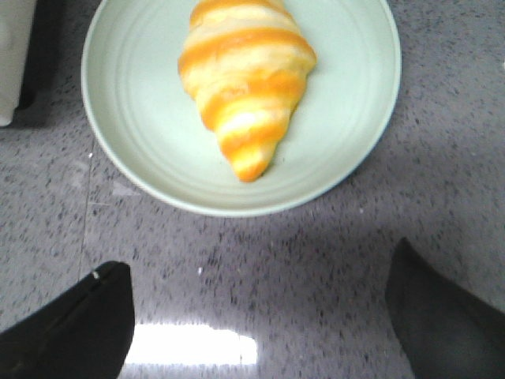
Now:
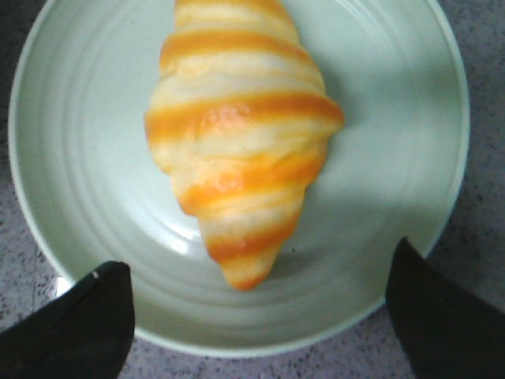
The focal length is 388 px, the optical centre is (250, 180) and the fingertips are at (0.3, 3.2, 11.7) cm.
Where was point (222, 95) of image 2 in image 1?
[234, 29]
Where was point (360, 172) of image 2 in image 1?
[330, 104]
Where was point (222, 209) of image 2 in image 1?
[234, 111]
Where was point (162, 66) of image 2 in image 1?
[191, 24]
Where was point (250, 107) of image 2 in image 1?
[253, 35]
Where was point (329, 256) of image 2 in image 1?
[308, 162]
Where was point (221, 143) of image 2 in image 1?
[233, 61]
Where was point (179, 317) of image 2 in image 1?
[202, 200]
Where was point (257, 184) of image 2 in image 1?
[258, 91]
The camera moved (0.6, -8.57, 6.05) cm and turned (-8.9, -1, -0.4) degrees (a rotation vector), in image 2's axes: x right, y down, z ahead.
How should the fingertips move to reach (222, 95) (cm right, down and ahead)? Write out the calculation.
In image 1: (234, 29)
Lens distortion: small
With the camera's turn undone = (234, 29) rotated by (8.9, 1, 0.4) degrees = (241, -45)
Disparity in y = -45 - 95 = -140 px
Pixels from centre = -45 - 180 = -225 px
Depth = (focal length * move down - pixels from centre * move ahead) / disparity = (388 * (-8.57) - (-225) * 6.05) / (-140) = (-3325.16 - (-1361.25)) / (-140) = -1963.91 / (-140) = 14.0 cm
Right of the camera = (x - centre x) * depth / focal length = (222 - 250) * 14.0 / 388 = -1.0 cm
Down from the camera = (y - centre y) * depth / focal length = (95 - 180) * 14.0 / 388 = -3.1 cm
Offset = (right, down, depth) - fingertips = (-1.0, -3.1, 14.0) - (0.3, 3.2, 11.7) = (-1.3, -6.3, 2.3) cm
Would closing now pinch that exact spot? no
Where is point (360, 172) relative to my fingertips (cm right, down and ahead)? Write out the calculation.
In image 1: (330, 104)
Lens distortion: small
With the camera's turn undone = (330, 104) rotated by (8.9, 1, 0.4) degrees = (342, 39)
Disparity in y = 39 - 172 = -133 px
Pixels from centre = 39 - 180 = -141 px
Depth = (focal length * move down - pixels from centre * move ahead) / disparity = (388 * (-8.57) - (-141) * 6.05) / (-133) = (-3325.16 - (-853.05)) / (-133) = -2472.11 / (-133) = 18.6 cm
Right of the camera = (x - centre x) * depth / focal length = (360 - 250) * 18.6 / 388 = 5.3 cm
Down from the camera = (y - centre y) * depth / focal length = (172 - 180) * 18.6 / 388 = -0.4 cm
Offset = (right, down, depth) - fingertips = (5.3, -0.4, 18.6) - (0.3, 3.2, 11.7) = (5.0, -3.6, 6.9) cm
Would closing now pinch that exact spot? no
